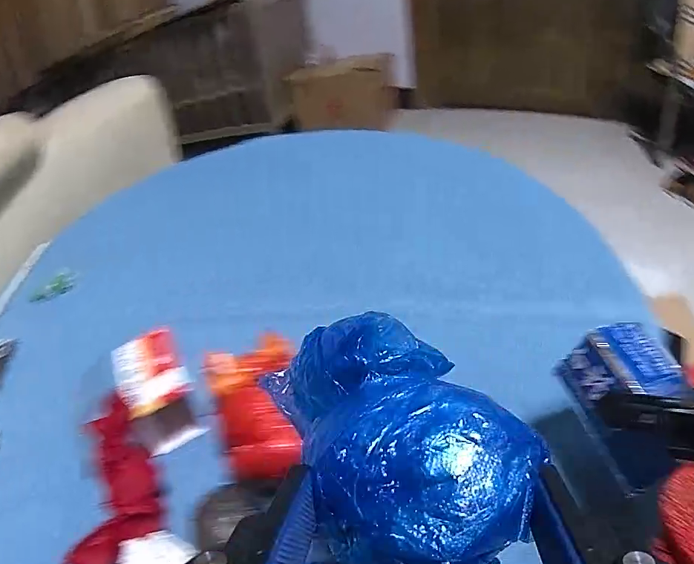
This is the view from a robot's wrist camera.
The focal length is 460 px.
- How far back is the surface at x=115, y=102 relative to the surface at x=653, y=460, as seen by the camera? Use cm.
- 67 centimetres.
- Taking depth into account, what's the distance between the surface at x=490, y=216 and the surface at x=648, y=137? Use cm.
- 223 centimetres.
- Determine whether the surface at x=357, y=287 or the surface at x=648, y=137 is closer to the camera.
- The surface at x=357, y=287.
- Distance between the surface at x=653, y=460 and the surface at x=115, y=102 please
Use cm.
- 105 centimetres.
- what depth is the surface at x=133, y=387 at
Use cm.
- 30 centimetres.
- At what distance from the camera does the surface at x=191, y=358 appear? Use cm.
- 38 centimetres.
